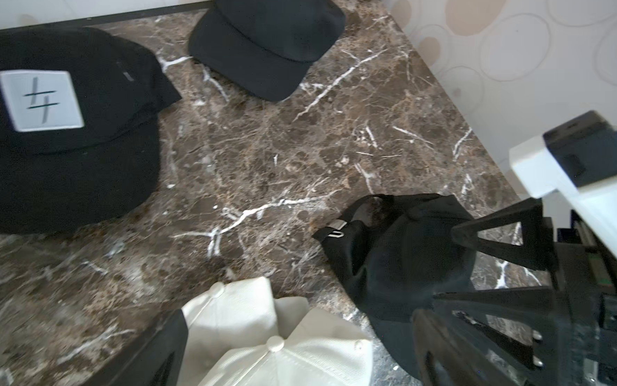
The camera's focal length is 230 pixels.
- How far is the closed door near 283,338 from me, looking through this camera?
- There isn't a closed door in this view.
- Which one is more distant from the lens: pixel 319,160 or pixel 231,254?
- pixel 319,160
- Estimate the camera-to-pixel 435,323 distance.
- around 0.085 meters
